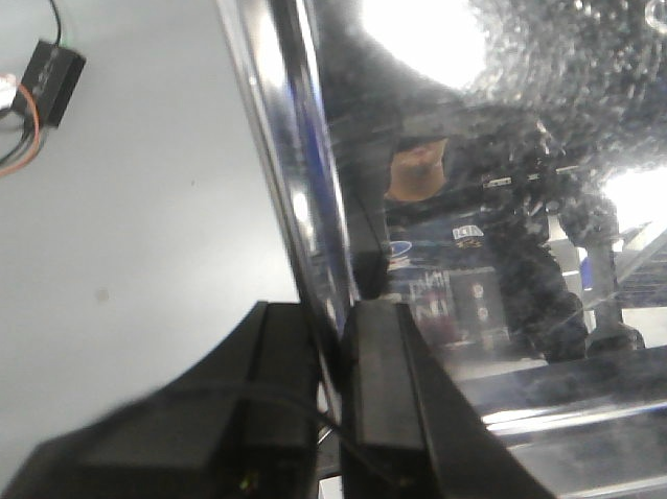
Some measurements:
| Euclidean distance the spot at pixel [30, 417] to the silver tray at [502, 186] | 1305 mm |
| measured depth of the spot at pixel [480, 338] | 193 mm |
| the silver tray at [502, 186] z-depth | 169 mm |
